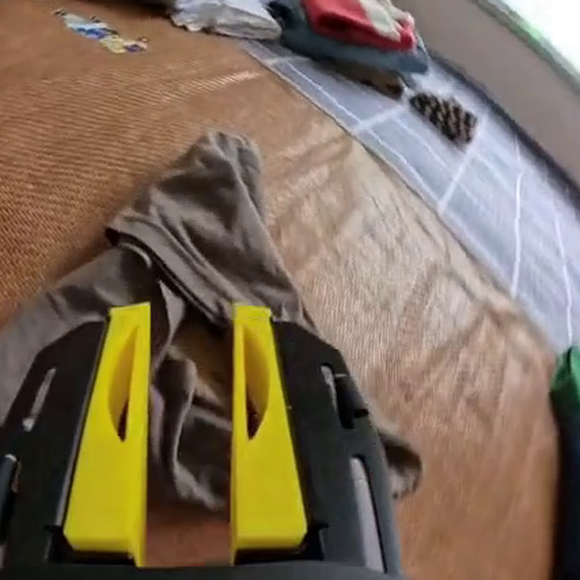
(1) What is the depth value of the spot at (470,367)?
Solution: Depth: 59.4 cm.
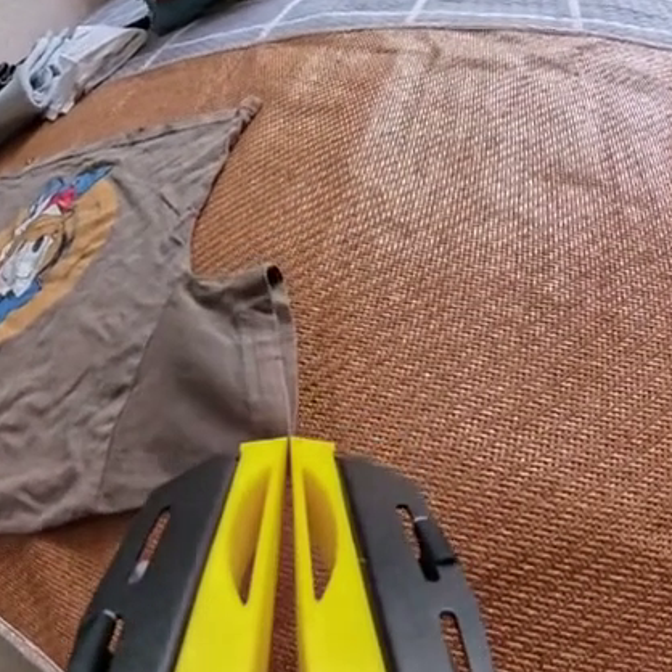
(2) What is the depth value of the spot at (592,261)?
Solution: Depth: 31.6 cm.
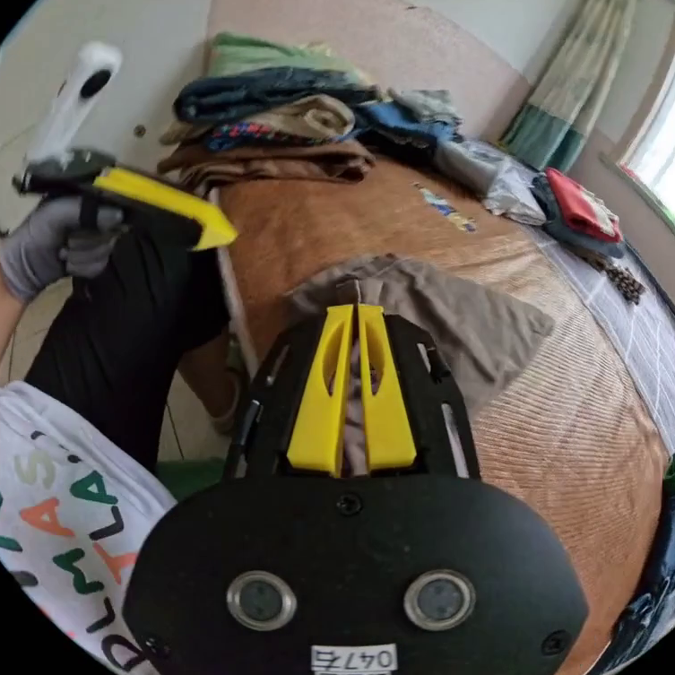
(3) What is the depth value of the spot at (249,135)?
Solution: Depth: 43.9 cm.
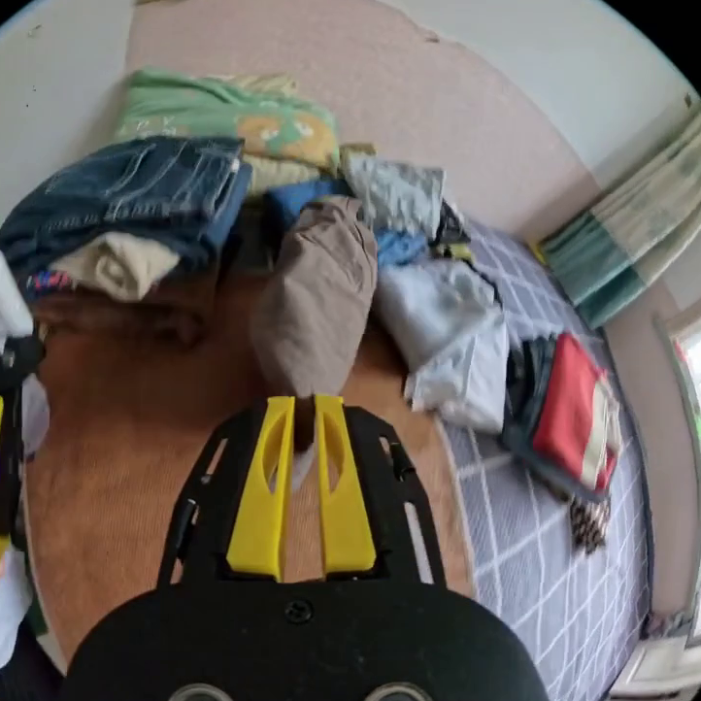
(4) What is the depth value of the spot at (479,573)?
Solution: Depth: 46.8 cm.
